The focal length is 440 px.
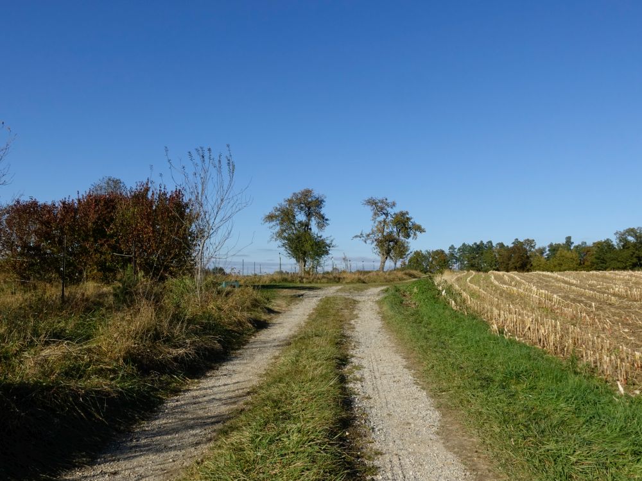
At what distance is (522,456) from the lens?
14.7ft

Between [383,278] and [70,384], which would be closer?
[70,384]

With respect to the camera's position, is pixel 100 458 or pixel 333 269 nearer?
pixel 100 458

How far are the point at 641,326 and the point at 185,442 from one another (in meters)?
11.8

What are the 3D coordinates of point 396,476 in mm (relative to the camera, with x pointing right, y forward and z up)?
(732, 4254, -2296)

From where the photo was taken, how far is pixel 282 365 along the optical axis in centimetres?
826

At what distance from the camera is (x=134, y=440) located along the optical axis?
203 inches

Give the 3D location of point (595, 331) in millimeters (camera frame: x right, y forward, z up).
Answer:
(6853, 10945, -2268)

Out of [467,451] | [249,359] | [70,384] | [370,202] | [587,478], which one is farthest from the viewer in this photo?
[370,202]

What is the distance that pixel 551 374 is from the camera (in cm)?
699

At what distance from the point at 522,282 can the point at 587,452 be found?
2448 centimetres

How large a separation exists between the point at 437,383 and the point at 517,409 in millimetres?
1768

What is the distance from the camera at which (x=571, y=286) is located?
2284cm

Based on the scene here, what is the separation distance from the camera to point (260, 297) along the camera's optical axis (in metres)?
17.4

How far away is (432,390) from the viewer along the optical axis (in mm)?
7070

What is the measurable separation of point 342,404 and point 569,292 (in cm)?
1817

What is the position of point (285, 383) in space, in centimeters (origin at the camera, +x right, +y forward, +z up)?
(-57, 704, -230)

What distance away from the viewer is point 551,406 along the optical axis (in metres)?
5.69

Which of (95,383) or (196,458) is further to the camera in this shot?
(95,383)

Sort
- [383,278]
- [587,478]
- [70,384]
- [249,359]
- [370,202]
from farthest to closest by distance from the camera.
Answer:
[370,202], [383,278], [249,359], [70,384], [587,478]

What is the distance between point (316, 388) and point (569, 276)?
108ft

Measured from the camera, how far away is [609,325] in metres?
11.3

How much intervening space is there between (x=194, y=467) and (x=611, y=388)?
6.43m
